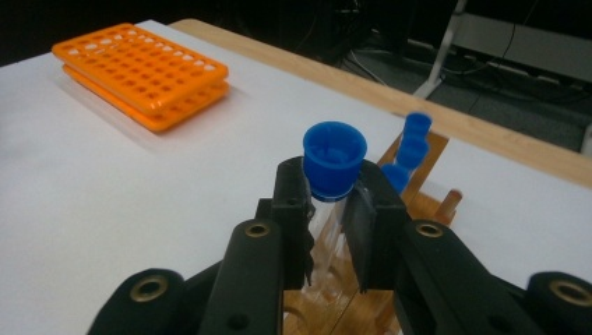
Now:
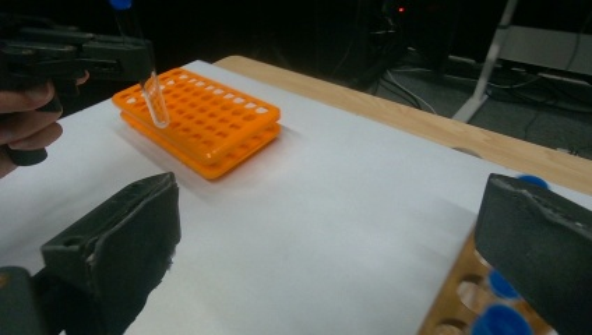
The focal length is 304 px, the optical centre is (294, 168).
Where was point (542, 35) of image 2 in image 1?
[490, 24]
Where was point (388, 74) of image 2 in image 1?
[352, 54]
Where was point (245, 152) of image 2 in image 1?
[191, 107]
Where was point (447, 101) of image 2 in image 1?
[405, 83]
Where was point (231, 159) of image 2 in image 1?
[176, 113]
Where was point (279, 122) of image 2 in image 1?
[228, 81]
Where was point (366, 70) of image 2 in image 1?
[330, 48]
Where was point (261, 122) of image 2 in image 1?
[208, 78]
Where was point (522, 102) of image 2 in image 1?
[471, 88]
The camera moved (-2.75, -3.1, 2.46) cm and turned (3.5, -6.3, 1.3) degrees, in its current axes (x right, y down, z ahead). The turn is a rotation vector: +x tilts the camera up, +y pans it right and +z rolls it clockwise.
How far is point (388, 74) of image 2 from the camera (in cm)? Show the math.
In image 1: (352, 54)
Lens distortion: small
Without the rotation = (352, 54) rotated by (-3.5, 6.3, -1.3) degrees = (383, 70)
Parallax in x = 383 − 388 = -5 px, too small to triangulate
Depth by eye ≈ 188.6 cm
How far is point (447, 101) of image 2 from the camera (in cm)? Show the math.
In image 1: (405, 83)
Lens distortion: small
Without the rotation = (405, 83) rotated by (-3.5, 6.3, -1.3) degrees = (441, 96)
Parallax in x = 441 − 447 = -6 px, too small to triangulate
Depth by eye ≈ 162.5 cm
